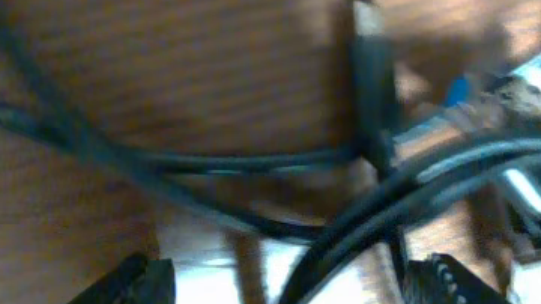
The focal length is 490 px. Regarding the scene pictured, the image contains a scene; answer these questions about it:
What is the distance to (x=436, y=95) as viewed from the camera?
11.5 centimetres

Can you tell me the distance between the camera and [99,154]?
9.6 centimetres

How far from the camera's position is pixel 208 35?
0.097 metres

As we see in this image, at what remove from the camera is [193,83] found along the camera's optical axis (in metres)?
0.099

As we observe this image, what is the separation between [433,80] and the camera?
0.114m

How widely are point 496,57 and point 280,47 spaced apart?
0.057 meters

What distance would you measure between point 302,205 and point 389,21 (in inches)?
1.81

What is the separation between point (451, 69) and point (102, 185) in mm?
83

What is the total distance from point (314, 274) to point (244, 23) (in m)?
0.051

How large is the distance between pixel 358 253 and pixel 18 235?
65mm

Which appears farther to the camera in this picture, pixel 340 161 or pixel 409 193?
pixel 340 161

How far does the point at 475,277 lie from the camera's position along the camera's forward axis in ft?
0.261

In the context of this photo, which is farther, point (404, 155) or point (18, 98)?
point (404, 155)

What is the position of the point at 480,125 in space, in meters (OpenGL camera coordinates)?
(0.043, 0.005, -0.097)

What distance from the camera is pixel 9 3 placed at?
0.086 metres

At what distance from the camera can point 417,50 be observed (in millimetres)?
111

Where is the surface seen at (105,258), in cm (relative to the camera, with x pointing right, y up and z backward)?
(-3.3, -2.1, -10.2)

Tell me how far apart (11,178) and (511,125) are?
9.6 cm

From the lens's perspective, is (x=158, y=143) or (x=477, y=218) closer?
(x=158, y=143)

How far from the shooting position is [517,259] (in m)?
0.103

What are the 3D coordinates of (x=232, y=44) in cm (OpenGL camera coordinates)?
(-0.8, 2.2, -9.9)
